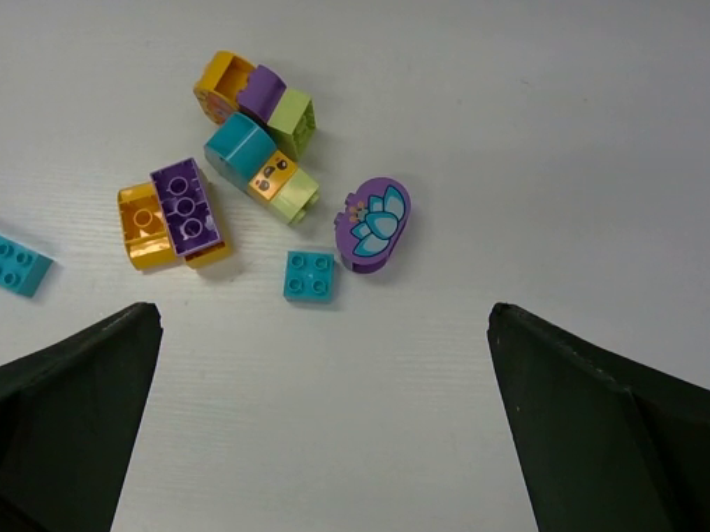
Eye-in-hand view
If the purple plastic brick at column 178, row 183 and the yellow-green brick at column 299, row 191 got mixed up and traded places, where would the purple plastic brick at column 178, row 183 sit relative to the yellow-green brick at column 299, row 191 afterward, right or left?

right

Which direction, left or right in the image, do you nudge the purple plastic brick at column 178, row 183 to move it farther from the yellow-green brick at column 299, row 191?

left

